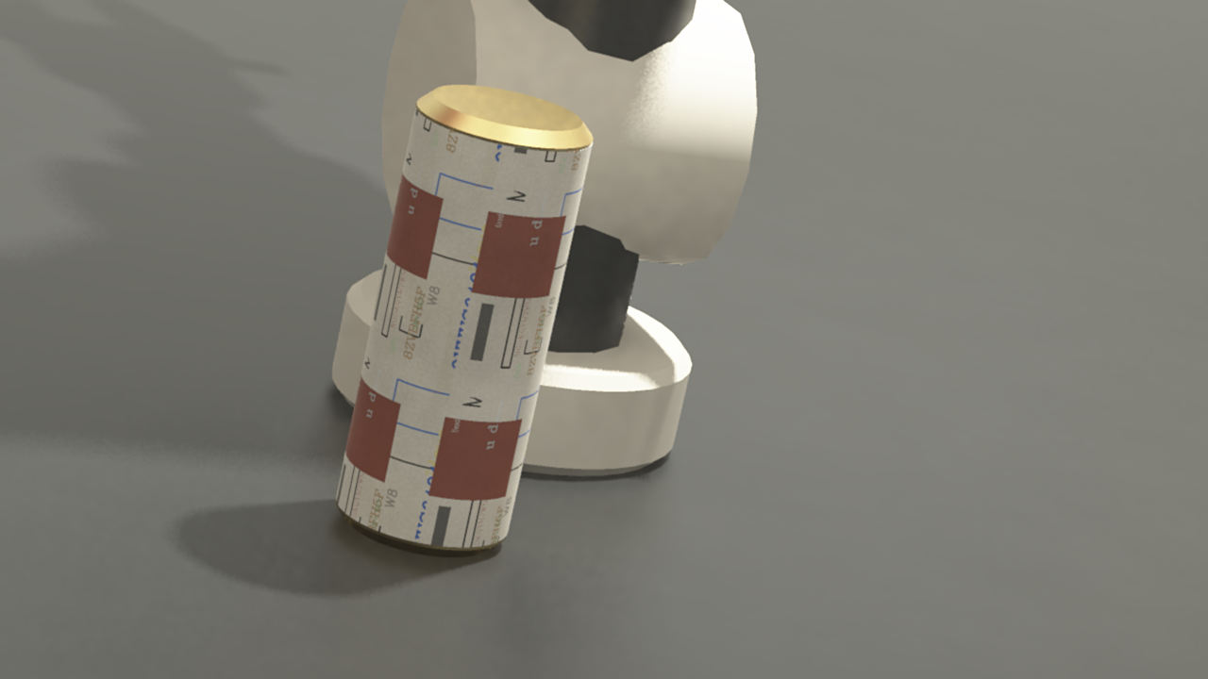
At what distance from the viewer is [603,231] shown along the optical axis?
4.142 feet

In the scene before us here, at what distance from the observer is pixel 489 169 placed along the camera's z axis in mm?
1126

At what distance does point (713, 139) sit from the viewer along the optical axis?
1253 mm

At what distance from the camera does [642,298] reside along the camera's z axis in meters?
1.486

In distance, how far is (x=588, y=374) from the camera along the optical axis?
1254mm

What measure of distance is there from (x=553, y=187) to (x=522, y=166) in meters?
0.013

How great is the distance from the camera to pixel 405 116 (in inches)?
50.45

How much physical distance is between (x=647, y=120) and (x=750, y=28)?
79.2cm

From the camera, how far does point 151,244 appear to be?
4.645ft

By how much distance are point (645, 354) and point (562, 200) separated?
0.160m

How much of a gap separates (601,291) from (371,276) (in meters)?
0.086

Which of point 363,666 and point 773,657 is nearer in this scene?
point 363,666

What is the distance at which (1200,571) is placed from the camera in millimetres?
1309

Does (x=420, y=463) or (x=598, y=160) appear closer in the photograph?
(x=420, y=463)

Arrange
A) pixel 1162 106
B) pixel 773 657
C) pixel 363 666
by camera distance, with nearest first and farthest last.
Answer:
pixel 363 666
pixel 773 657
pixel 1162 106

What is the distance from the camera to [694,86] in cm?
125.1

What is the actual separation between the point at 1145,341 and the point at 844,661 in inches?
18.35

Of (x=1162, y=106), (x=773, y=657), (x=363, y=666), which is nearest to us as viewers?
(x=363, y=666)

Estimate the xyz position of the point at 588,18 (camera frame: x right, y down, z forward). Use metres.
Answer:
(-0.005, -0.102, 1.238)

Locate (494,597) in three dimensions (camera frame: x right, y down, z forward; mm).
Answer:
(-32, 76, 1142)

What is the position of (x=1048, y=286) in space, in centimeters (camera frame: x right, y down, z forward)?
(18.7, -2.2, 163.9)

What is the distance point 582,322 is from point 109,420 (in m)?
0.159

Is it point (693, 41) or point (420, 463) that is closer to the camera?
point (420, 463)
